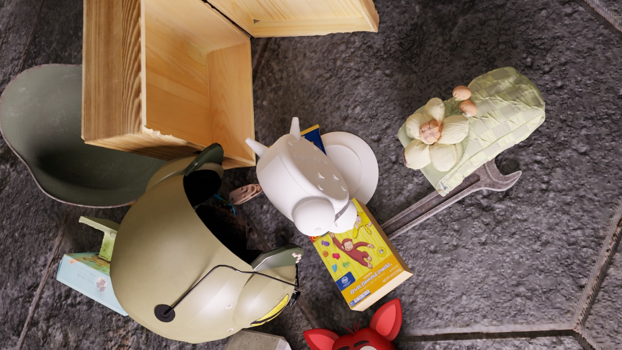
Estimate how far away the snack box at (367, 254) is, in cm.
62.7
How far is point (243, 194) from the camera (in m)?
0.727
